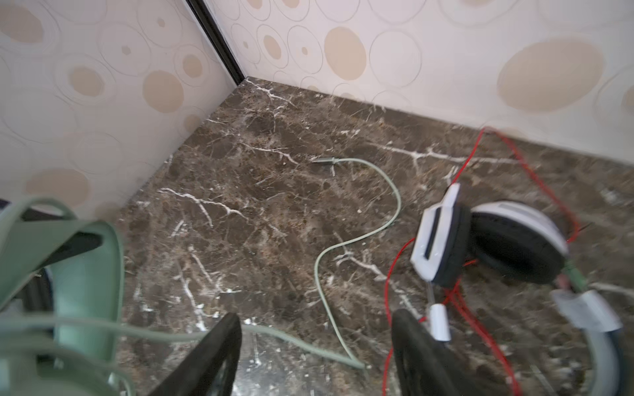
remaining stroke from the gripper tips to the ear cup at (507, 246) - 13.0 cm.
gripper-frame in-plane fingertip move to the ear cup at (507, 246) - Right: 21.2 cm and down: 7.0 cm.
